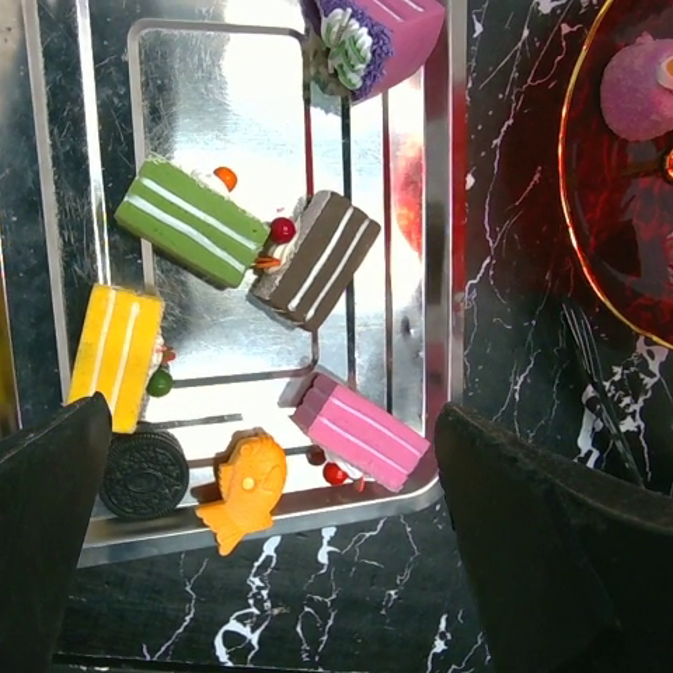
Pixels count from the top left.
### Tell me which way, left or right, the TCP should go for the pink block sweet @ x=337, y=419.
right

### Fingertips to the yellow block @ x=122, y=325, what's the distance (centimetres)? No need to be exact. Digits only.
12

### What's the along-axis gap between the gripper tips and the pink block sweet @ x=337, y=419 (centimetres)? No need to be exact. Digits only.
7

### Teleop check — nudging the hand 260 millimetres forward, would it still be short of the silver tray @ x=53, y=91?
no

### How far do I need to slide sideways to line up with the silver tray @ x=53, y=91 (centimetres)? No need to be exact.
left: 10

